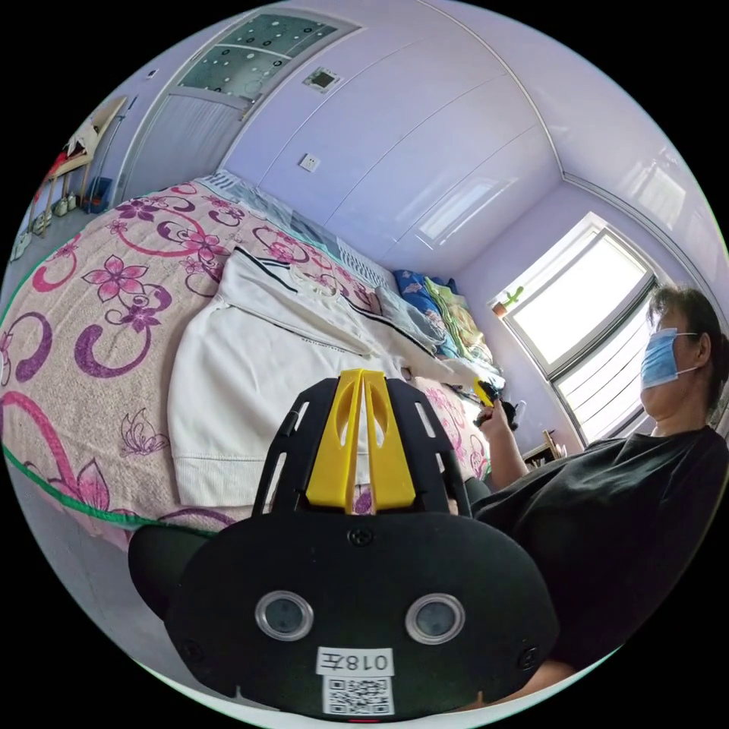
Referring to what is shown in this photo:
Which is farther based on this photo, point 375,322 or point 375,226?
point 375,226

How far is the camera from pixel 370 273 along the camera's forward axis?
1.658m

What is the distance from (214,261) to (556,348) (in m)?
2.385

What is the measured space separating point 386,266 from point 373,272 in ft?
1.449

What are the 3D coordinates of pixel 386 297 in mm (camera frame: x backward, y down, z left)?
(-1107, -398, -104)

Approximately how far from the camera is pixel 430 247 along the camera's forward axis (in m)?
1.975

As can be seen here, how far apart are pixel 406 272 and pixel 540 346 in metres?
1.467

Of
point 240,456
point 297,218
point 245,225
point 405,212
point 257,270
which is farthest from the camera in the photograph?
point 405,212

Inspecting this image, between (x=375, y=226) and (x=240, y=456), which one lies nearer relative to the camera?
(x=240, y=456)

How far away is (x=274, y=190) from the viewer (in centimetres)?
124.2

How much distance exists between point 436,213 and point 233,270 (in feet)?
6.634

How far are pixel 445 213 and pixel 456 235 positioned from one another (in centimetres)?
30.0

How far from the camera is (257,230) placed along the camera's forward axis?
0.781 meters

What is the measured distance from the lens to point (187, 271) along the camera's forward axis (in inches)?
15.89

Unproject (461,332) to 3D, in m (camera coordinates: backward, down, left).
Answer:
(-1.507, -0.288, -0.717)

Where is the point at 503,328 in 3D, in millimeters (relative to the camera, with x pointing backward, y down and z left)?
(-1783, -411, -1323)

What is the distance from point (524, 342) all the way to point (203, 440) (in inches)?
89.04

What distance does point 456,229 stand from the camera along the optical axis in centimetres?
184.6

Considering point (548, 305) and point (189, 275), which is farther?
point (548, 305)

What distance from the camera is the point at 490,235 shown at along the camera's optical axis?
1.915 meters

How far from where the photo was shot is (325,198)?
4.631ft

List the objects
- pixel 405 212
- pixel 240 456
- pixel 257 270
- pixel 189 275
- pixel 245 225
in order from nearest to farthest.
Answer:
pixel 240 456
pixel 189 275
pixel 257 270
pixel 245 225
pixel 405 212

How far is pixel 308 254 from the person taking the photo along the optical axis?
3.240 ft
